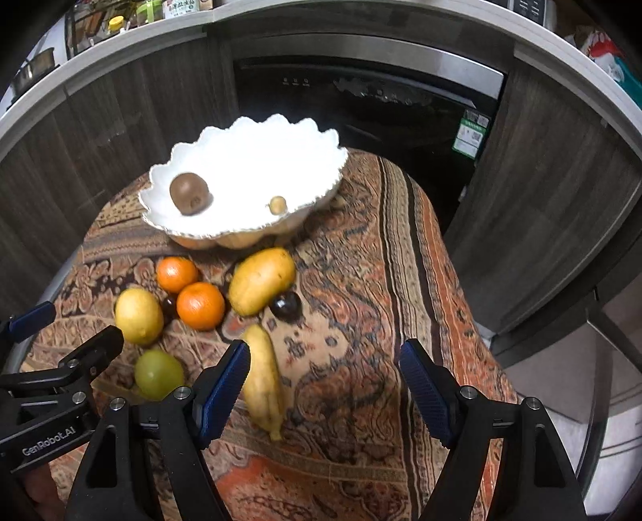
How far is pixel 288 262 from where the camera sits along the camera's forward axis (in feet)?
0.774

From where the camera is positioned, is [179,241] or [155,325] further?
[179,241]

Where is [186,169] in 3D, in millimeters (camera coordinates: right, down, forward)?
(-219, -169, 325)

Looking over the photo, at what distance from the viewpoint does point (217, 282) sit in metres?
0.256

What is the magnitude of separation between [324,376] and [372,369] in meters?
0.042

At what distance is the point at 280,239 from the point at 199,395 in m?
0.232

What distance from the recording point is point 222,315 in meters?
0.218

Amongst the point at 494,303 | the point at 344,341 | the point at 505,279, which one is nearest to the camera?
the point at 344,341

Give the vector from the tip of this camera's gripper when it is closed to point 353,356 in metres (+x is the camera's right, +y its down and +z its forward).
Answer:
(0.024, 0.034, 0.080)

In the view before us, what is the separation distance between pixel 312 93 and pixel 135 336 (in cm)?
52.2

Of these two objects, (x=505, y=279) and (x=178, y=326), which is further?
(x=505, y=279)

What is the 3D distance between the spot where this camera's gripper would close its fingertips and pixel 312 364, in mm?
88

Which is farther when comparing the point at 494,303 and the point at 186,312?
the point at 494,303

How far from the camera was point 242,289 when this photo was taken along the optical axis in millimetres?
221

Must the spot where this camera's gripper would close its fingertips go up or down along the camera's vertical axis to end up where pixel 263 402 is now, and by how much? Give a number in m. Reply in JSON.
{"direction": "down", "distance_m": 0.060}

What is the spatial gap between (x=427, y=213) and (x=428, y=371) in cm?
28.5

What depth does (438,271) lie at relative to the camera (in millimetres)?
263

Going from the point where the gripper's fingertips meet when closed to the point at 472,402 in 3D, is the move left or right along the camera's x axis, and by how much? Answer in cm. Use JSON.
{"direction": "right", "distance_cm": 4.9}

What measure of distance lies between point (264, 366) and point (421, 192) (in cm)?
32.7

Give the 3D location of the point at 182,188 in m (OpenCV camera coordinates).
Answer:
(-0.188, -0.116, 0.275)

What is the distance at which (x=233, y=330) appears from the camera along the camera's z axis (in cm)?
22.5

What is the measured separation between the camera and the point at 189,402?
0.067 meters

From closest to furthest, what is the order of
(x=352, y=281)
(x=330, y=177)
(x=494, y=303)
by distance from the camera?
(x=352, y=281)
(x=330, y=177)
(x=494, y=303)

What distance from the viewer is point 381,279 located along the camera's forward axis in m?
0.258

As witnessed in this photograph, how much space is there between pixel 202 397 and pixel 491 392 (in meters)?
0.235

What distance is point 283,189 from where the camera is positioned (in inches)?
13.13

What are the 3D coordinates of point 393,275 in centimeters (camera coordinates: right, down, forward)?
(7.4, -0.1, 25.9)
